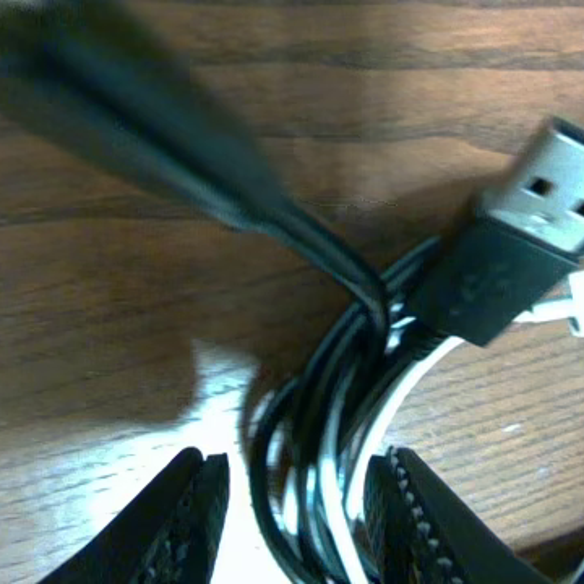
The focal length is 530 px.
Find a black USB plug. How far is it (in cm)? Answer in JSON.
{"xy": [576, 179], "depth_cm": 5.8}
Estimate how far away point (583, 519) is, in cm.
14.7
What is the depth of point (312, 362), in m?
0.108
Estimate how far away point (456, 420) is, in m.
0.126
